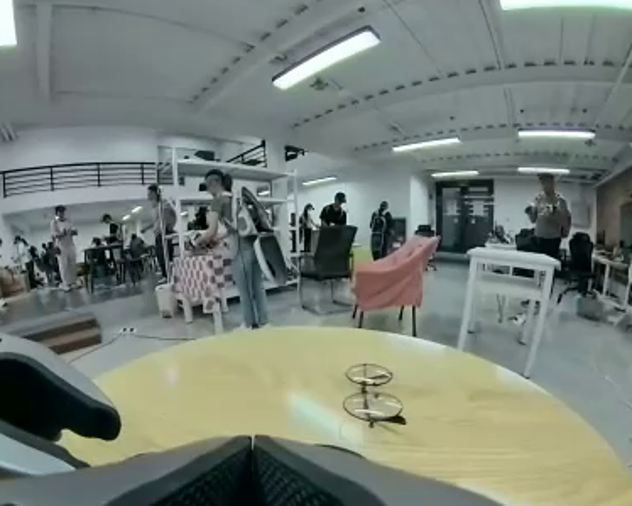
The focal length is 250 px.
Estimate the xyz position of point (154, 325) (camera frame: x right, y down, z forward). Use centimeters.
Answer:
(-178.4, 75.9, 237.7)

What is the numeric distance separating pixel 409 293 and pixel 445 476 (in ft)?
7.03

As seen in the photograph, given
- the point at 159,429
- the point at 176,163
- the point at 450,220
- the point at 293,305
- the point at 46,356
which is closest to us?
the point at 46,356

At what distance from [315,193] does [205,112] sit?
3140 millimetres

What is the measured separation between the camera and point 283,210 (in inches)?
176.61

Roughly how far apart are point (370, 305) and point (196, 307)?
2.09m

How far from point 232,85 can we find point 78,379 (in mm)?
3413

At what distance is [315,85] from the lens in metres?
2.74

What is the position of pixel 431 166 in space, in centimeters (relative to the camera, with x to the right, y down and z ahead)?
(279.6, -211.2, 619.8)

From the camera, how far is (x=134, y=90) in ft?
8.30

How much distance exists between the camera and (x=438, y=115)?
426.3 cm

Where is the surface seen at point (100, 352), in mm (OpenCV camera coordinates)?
(-1951, 840, 1671)

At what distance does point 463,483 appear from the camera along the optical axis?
0.453 feet

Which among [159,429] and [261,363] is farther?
[261,363]

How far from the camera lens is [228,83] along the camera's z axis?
106.28 inches

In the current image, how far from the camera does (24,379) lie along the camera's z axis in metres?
0.07

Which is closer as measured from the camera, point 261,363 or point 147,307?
point 261,363

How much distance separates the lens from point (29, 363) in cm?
7.9

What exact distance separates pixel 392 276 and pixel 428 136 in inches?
172.74

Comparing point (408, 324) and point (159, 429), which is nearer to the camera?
point (159, 429)

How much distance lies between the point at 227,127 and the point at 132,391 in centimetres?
436.5

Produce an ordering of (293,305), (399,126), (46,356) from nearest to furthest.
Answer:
(46,356) < (293,305) < (399,126)

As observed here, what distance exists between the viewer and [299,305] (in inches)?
126.72
